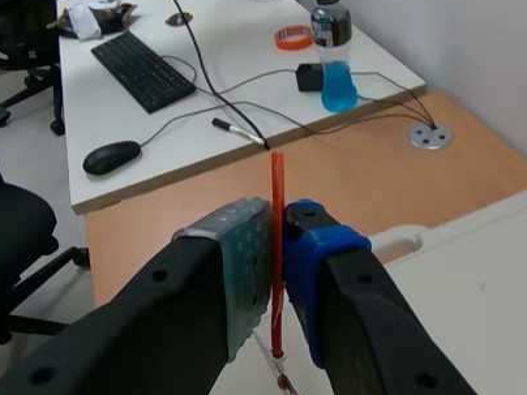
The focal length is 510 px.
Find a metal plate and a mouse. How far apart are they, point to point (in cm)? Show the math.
Metal plate: pixel (425, 138), depth: about 90.5 cm
Mouse: pixel (108, 158), depth: about 92.3 cm
Offset across the image: about 57.1 cm
Depth offset = 92.3 - 90.5 = 1.8 cm
Straight-line distance = sqrt(offset across the image^2 + depth offset^2) = sqrt(57.1^2 + 1.8^2) = 57.1 cm
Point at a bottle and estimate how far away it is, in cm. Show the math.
Pixel: (329, 18)
Edges: (317, 50), (350, 48)
Size in the image = sqrt((350 - 317)^2 + (50 - 48)^2) = 33 px
Physical size: about 5.8 cm
Depth = focal length * physical size / size in the image = 510 * 5.8 / 33 = 89.6 cm
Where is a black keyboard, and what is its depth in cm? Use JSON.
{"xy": [144, 73], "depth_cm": 115.8}
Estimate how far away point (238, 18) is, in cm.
135.0
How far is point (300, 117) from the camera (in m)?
0.976
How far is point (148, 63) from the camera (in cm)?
119.1
